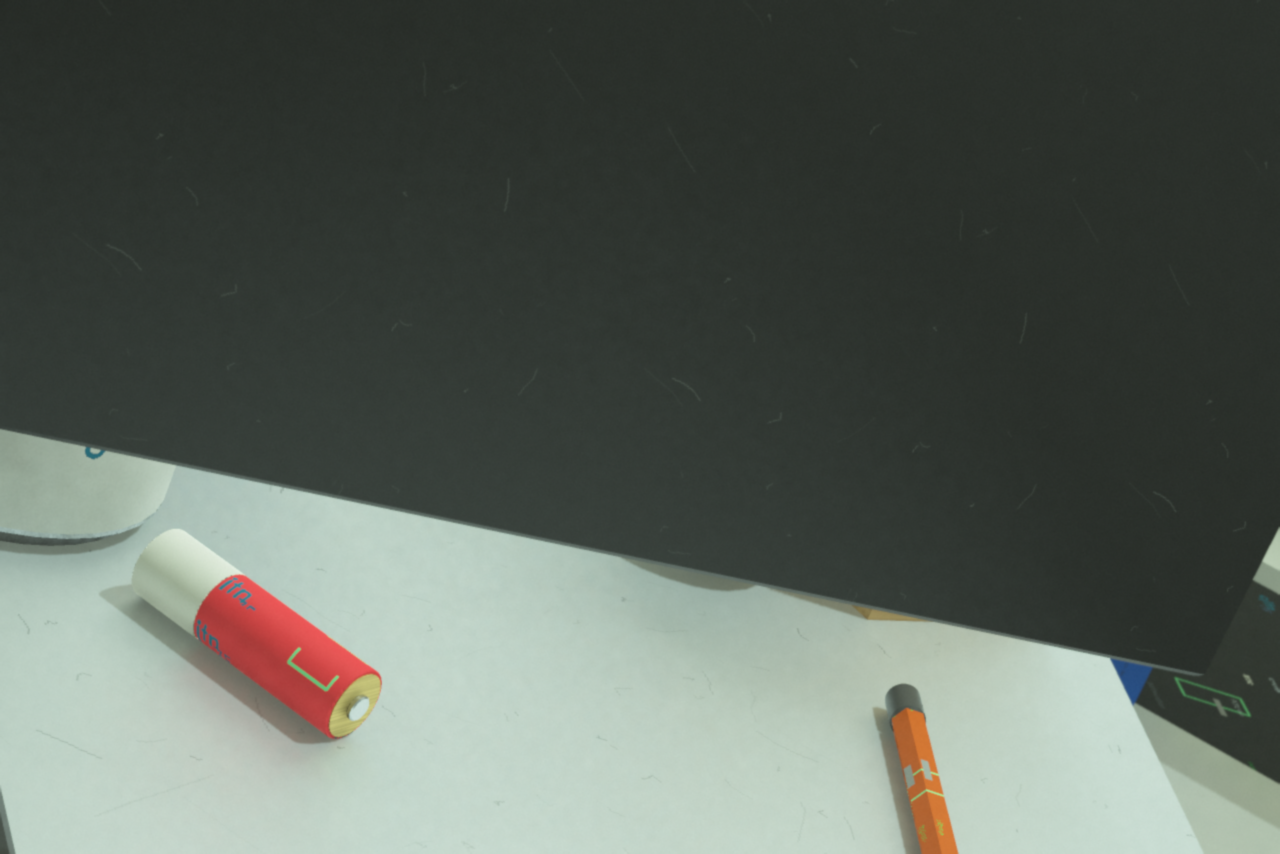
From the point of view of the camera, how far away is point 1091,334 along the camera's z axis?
46.5 centimetres

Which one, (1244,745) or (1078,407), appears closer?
(1078,407)

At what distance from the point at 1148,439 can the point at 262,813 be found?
6.25 inches

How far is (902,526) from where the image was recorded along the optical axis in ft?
1.545

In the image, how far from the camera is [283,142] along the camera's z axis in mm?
411

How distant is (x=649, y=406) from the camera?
44.7 centimetres

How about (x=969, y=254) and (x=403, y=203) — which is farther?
(x=969, y=254)

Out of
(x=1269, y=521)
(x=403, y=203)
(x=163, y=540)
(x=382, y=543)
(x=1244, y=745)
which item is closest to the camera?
(x=403, y=203)

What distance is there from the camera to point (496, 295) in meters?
0.431

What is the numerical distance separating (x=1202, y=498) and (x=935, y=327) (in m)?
0.060

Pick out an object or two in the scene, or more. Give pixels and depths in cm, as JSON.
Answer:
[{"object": "battery", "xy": [257, 633], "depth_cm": 54.8}]

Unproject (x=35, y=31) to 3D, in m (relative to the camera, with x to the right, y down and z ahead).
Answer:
(-0.077, -0.050, 0.393)

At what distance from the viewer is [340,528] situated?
24.69 inches

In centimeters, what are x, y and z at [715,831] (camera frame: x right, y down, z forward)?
(1.4, 7.4, 57.0)

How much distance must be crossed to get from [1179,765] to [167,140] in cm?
209.9

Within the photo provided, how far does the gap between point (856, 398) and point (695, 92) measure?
0.190ft

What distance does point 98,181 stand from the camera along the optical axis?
405 millimetres

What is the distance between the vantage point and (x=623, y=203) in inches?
16.95
